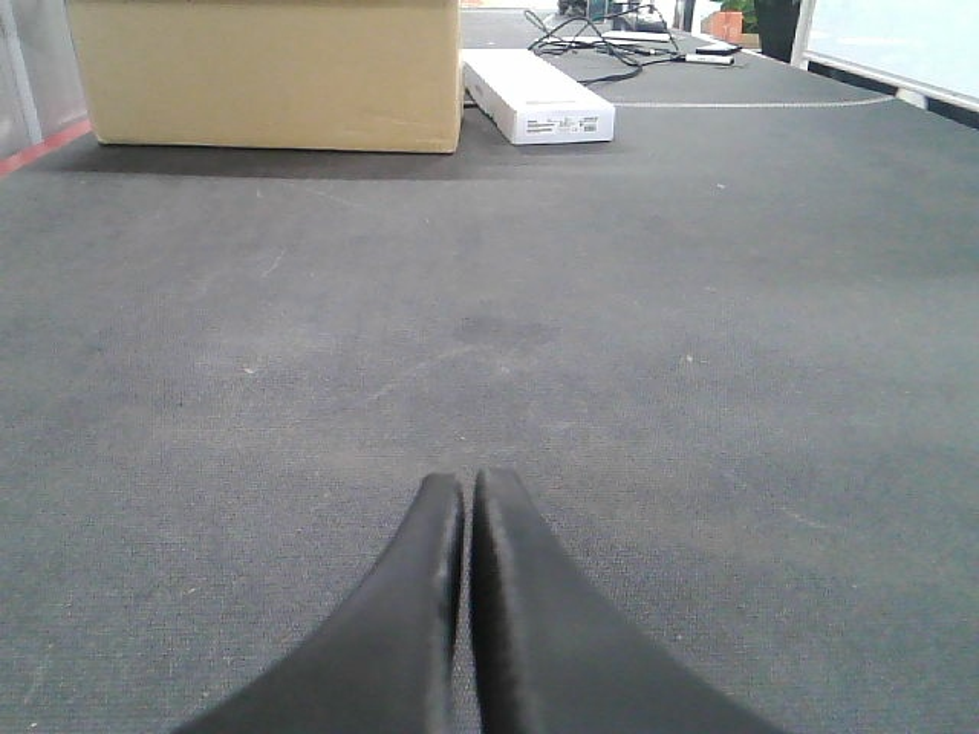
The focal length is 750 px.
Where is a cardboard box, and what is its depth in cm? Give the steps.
Position in the image: (341, 75)
Opposite edges: (83, 76), (459, 76)
Span in pixels = 459 - 83 = 376 px
Real span: about 44.8 cm
Depth = focal length * real span / span in pixels = 750 * 44.8 / 376 = 89.4 cm
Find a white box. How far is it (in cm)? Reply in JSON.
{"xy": [536, 103], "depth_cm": 102.1}
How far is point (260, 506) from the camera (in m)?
0.358
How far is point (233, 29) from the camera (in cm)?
88.6
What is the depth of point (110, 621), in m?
0.299
